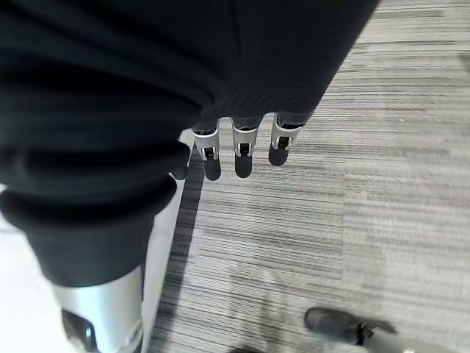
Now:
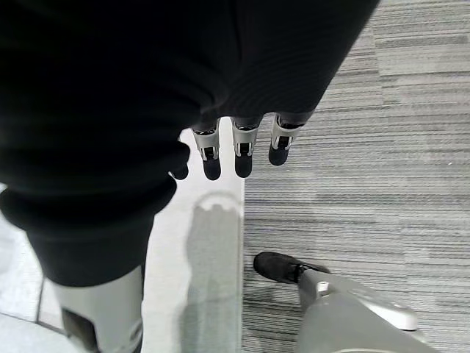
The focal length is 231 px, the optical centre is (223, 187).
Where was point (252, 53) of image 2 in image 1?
on the gripper
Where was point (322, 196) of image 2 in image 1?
hidden
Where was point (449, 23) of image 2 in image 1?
[427, 2]
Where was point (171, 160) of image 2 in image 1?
on the gripper
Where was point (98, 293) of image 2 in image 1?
on the gripper
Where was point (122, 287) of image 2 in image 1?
on the gripper
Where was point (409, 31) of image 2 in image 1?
[387, 6]
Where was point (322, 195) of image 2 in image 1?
hidden
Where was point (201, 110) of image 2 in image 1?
on the gripper
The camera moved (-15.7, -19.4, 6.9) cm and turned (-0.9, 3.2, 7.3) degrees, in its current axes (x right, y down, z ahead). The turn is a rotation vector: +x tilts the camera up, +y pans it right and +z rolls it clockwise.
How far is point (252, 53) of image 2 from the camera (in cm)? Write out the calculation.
Match in image 1: it moves with the camera, so can't triangulate
Estimated depth ~ 6.0 cm
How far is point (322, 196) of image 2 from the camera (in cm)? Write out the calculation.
Match in image 1: hidden, so can't triangulate
Estimated depth ~ 63.1 cm
